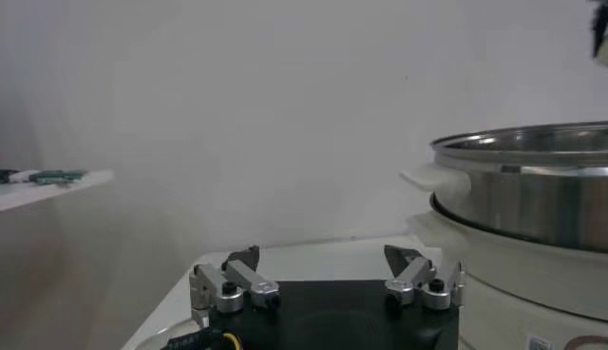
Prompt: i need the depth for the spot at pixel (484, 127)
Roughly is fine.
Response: 0.64 metres.

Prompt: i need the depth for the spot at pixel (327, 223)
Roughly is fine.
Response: 0.69 metres.

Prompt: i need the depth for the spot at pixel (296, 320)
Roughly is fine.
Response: 0.15 metres.

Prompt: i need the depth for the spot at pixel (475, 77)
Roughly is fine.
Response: 0.62 metres.

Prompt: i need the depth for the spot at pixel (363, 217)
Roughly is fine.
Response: 0.68 metres.

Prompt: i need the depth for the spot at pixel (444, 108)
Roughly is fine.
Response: 0.63 metres.

